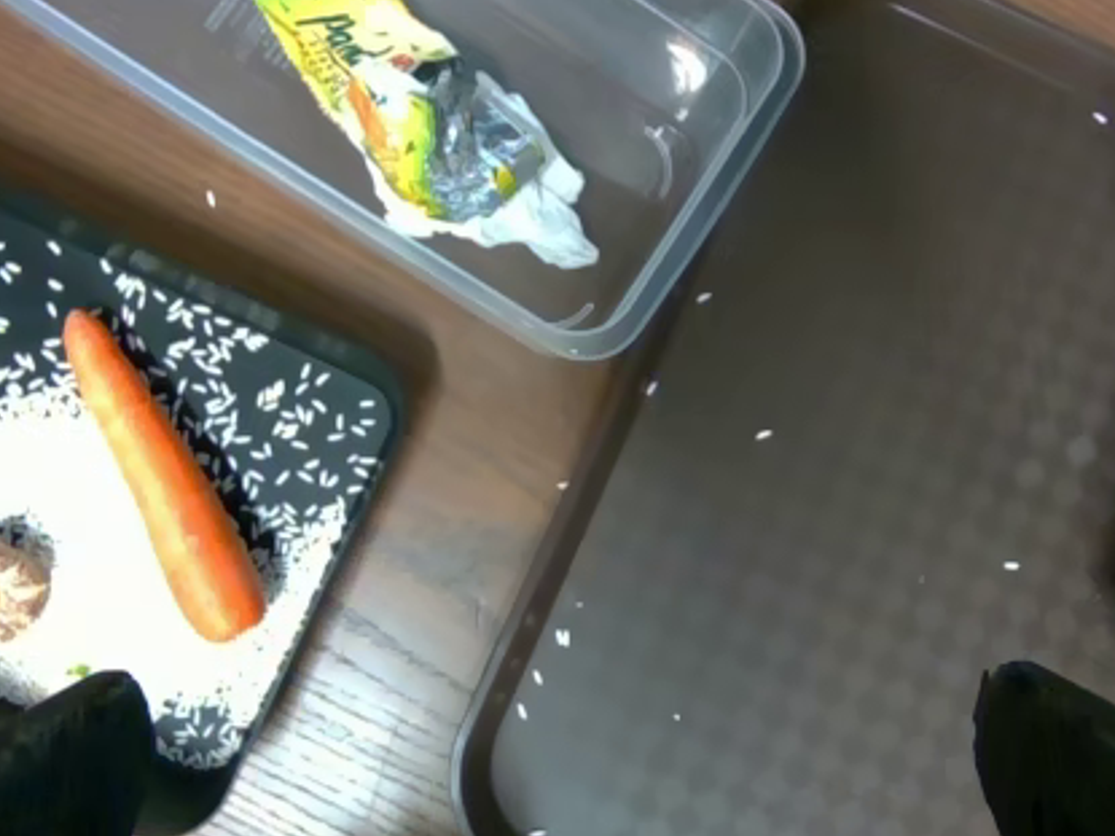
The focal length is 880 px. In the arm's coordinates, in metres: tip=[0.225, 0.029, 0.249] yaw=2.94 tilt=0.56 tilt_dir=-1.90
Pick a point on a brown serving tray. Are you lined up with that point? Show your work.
Brown serving tray: pixel (1038, 270)
Where the gripper would land: (511, 552)
Gap right in the picture ~ 0.223 m
Gap up in the picture ~ 0.120 m
Picture right, in the arm's axes = (cos(yaw), sin(yaw)) = (cos(2.94), sin(2.94)) = (-0.980, 0.200)
Picture up, in the arm's axes = (-sin(yaw), cos(yaw)) = (-0.200, -0.980)
Move = gap right * picture right + gap up * picture up = 0.223 * (-0.980, 0.200) + 0.120 * (-0.200, -0.980) = (-0.243, -0.073) m
Goal = tip + move = (0.225, 0.029) + (-0.243, -0.073) = (-0.018, -0.044) m
Distance to move = sqrt((-0.243)**2 + (-0.073)**2) = 0.254 m
Lined up (within 0.02 m)? 0.254 >= 0.02, so no
